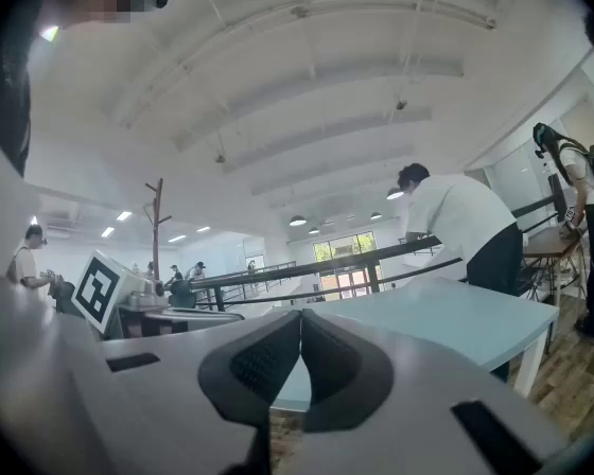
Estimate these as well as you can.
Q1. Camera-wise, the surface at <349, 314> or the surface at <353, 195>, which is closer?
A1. surface at <349, 314>

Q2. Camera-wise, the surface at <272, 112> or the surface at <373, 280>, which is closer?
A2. surface at <373, 280>

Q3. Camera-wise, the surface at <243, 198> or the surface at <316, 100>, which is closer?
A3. surface at <316, 100>

